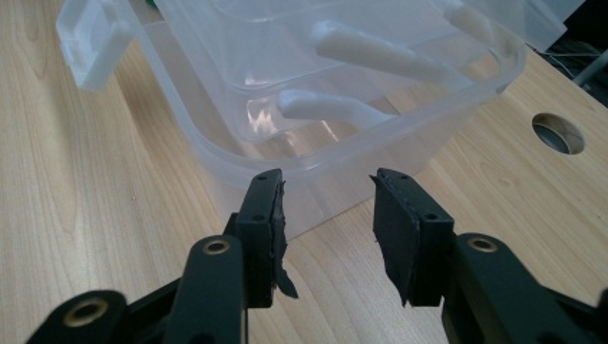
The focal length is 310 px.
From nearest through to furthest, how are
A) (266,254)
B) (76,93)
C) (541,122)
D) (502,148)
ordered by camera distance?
(266,254)
(76,93)
(502,148)
(541,122)

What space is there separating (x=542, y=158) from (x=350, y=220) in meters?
0.191

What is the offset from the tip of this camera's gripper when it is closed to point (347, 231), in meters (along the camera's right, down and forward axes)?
(0.021, 0.034, 0.099)

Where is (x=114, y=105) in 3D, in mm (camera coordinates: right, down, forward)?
(-148, -52, 242)

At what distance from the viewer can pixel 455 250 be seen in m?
0.070

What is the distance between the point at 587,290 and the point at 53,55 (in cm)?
44.5

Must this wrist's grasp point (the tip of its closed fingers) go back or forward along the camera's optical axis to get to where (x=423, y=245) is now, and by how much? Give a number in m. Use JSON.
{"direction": "back", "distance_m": 0.039}

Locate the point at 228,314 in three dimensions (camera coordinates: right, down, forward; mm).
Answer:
(-12, 24, 51)

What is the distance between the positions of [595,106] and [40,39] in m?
0.534

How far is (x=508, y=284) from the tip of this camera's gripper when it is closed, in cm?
6.4

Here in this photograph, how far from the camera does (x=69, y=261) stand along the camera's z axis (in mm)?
180

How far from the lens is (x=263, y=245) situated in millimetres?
73

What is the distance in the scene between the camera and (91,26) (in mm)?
179

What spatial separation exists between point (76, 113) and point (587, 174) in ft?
1.383

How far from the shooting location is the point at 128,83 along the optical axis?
0.255m

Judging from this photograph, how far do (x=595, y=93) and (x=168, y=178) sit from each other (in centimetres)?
191.8

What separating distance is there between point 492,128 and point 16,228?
36.6cm

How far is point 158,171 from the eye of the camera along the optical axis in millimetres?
217

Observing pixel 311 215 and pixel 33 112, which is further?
pixel 33 112

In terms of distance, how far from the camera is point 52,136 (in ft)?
0.725

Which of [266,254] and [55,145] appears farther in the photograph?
[55,145]

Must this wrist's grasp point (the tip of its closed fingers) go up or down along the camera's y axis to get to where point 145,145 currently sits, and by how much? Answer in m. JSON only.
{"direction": "up", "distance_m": 0.026}

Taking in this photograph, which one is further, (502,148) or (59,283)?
(502,148)

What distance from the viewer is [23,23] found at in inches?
10.83

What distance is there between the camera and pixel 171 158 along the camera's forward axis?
22.4 centimetres

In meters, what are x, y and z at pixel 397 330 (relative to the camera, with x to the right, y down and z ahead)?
(0.056, 0.094, 0.184)

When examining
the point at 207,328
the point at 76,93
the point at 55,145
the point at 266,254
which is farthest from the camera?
the point at 76,93
